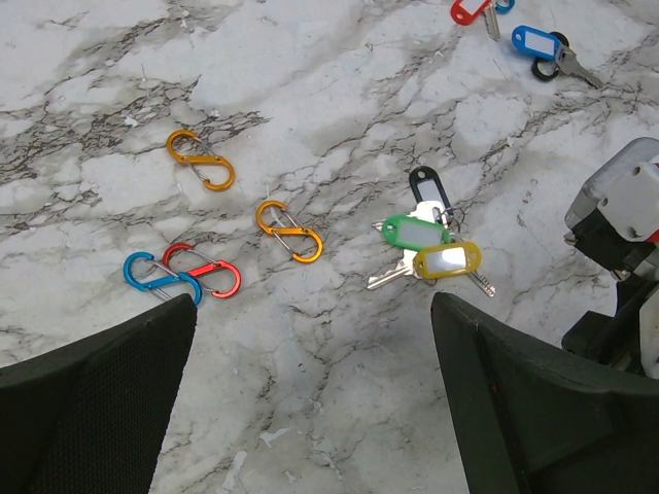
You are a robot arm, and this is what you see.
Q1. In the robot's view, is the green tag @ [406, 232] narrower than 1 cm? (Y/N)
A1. N.

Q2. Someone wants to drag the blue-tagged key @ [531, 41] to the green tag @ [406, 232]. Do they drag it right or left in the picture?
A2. Left.

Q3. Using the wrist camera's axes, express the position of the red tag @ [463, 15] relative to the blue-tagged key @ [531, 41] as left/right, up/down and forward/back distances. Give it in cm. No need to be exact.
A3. 5 cm to the left, 3 cm up and 1 cm forward.

